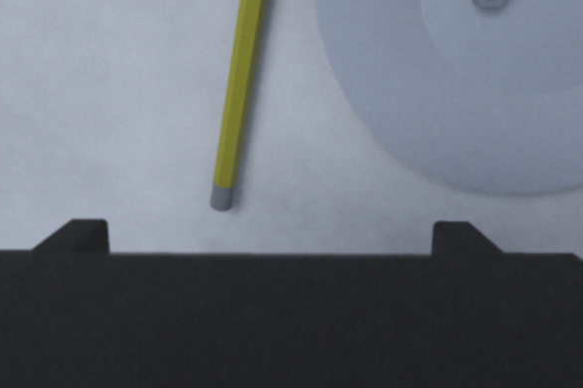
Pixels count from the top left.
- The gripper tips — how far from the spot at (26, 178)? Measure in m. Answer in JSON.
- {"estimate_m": 0.133}
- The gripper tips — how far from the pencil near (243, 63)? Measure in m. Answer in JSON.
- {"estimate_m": 0.073}
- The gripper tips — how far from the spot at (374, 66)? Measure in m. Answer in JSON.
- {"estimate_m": 0.081}
